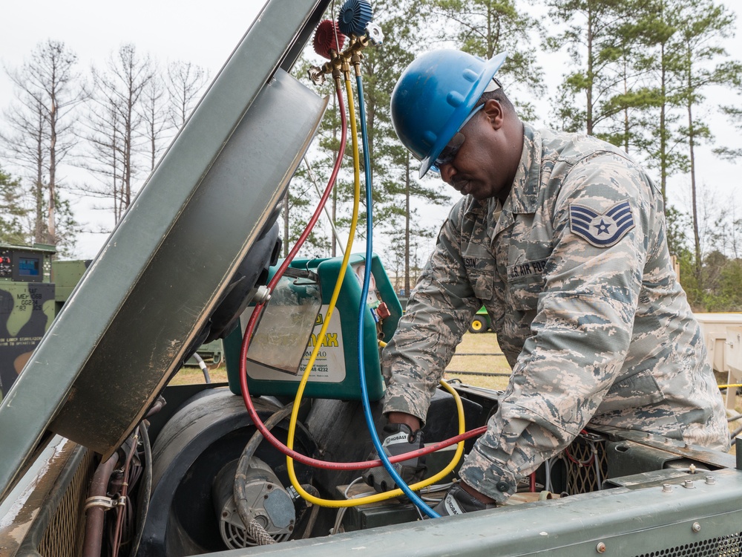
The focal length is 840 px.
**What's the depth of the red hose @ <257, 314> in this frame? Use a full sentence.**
Relative to the camera, the red hose @ <257, 314> sits at a depth of 1.41 meters.

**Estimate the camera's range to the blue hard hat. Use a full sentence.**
From the viewpoint of this photo, the blue hard hat is 1.55 meters away.

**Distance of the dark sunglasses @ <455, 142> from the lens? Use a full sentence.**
Seen from the camera, the dark sunglasses @ <455, 142> lie at a depth of 1.60 meters.

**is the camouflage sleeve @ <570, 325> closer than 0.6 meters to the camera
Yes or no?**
No

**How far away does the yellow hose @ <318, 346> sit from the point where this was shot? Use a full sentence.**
The picture puts the yellow hose @ <318, 346> at a depth of 1.51 meters.

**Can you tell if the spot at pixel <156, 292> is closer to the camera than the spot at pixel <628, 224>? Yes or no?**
Yes

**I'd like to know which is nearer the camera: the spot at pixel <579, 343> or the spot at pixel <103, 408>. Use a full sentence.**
Comparing the spot at pixel <579, 343> with the spot at pixel <103, 408>, the nearer to the camera is the spot at pixel <103, 408>.

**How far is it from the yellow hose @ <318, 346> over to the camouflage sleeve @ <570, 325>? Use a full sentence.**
As the crow flies, the yellow hose @ <318, 346> to the camouflage sleeve @ <570, 325> is 0.45 meters.

